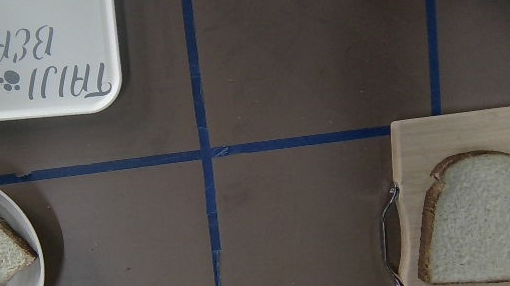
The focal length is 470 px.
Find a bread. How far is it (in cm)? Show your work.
Position in the image: (470, 210)
Endpoints: (467, 152), (467, 282)
Span in the image = 282 - 152 = 130 px
Physical span ≈ 13.2 cm
Depth = focal length × physical span / span in the image = 470 × 13.2 / 130 = 47.7 cm
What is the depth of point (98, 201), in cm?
46.9
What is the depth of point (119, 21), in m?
0.44
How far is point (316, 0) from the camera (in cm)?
44.7
